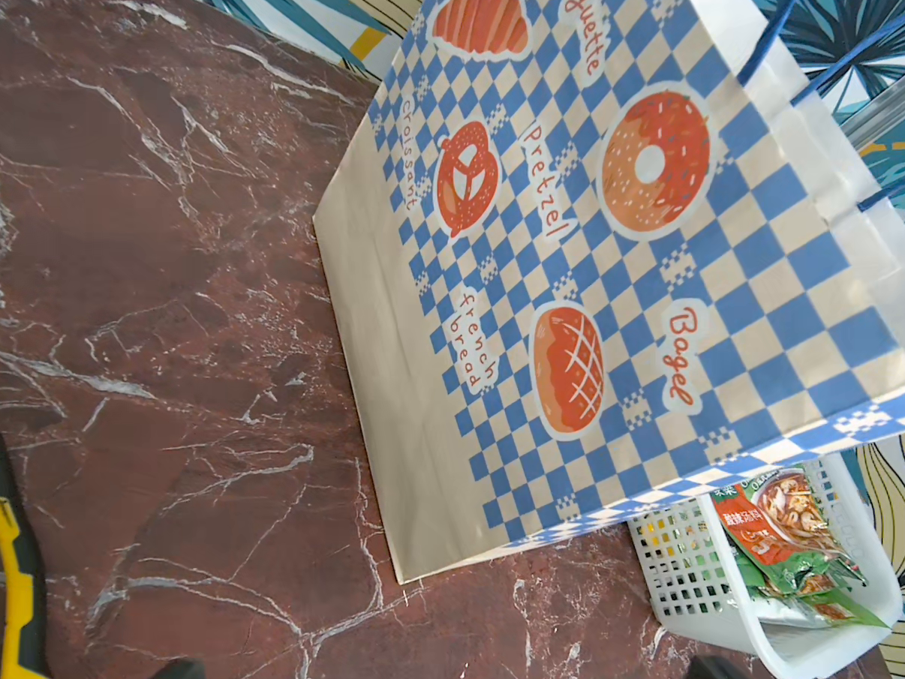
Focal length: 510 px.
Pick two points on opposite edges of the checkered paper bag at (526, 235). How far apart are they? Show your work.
Actual size ≈ 32.3 cm
Opposite edges: (332, 297), (843, 137)
Size in pixels = sqrt((843 - 332)^2 + (297 - 137)^2) = 535 px
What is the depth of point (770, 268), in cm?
15.2
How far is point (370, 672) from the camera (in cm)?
29.9
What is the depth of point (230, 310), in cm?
34.6
